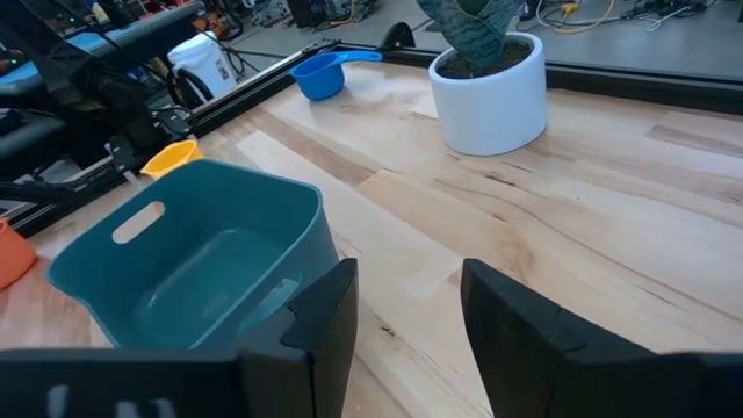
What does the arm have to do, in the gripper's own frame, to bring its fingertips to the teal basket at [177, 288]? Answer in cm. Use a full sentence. The gripper should go 19.0 centimeters left, 12.7 centimeters down and 19.4 centimeters forward.
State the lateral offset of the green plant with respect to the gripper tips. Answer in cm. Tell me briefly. 6.4 centimeters right, more or less.
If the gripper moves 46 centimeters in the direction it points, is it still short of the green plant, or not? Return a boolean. False
